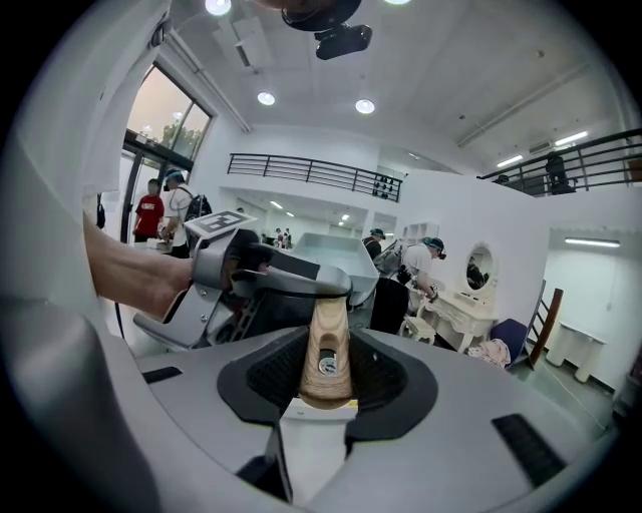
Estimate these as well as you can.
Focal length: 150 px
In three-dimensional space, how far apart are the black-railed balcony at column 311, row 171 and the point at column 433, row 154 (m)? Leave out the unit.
4.55

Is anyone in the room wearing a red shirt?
Yes, a person near the glass doors on the left is wearing a red shirt.

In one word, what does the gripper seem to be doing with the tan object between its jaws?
Grasping

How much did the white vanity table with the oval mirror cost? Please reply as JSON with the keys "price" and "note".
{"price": null, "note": "The photo doesn't show what the vanity table cost."}

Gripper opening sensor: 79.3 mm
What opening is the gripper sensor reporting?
It reports 79.3 mm.

